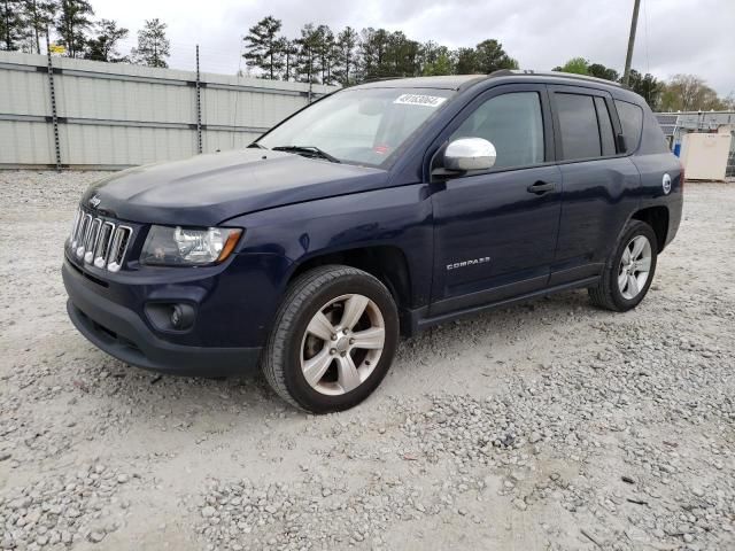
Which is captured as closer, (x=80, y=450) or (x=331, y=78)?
(x=80, y=450)

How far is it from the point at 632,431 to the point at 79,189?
10.6 meters

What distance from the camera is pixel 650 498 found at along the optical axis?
8.26ft

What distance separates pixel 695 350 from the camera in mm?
4121

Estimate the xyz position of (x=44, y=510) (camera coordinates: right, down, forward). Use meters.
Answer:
(-1.27, 0.92, 2.31)

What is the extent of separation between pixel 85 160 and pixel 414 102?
12542 millimetres

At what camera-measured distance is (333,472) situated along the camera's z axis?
265 centimetres

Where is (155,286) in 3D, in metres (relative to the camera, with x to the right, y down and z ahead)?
(-0.94, 0.05, 2.62)

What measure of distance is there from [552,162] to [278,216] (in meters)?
2.07

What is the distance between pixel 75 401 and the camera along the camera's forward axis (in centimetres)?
312

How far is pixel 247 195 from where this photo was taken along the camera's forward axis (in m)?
2.77

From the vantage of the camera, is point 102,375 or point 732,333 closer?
point 102,375

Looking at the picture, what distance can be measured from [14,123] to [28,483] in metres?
13.0

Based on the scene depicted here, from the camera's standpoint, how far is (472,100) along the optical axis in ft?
11.5

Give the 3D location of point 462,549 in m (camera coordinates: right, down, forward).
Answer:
(0.36, 1.03, 2.22)

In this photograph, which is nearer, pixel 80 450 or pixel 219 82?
pixel 80 450

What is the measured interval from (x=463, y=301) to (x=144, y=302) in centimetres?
183

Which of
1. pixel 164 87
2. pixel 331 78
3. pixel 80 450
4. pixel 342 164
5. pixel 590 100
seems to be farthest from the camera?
pixel 331 78

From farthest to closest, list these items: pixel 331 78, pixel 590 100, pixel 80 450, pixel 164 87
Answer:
pixel 331 78
pixel 164 87
pixel 590 100
pixel 80 450

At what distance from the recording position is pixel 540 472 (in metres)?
2.69

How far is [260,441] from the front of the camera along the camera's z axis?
2.86 metres

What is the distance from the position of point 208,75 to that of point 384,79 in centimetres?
1192

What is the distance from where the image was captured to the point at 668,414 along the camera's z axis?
10.6 ft
